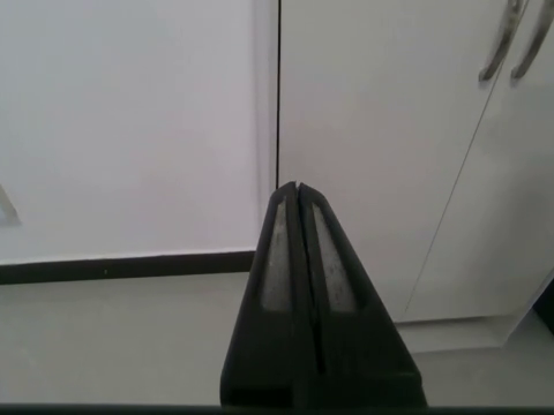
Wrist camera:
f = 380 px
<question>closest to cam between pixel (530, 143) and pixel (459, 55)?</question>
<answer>It's pixel (459, 55).</answer>
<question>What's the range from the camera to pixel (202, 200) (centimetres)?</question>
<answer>Around 72.0 centimeters.</answer>
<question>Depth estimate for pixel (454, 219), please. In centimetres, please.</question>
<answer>Maybe 49.7 centimeters.</answer>
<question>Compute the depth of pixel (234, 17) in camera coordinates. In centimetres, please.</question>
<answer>Looks like 53.6 centimeters.</answer>
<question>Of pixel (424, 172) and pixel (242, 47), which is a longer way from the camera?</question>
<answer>It's pixel (242, 47).</answer>
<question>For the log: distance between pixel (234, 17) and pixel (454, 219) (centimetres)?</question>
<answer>Best guess: 41.2 centimeters.</answer>
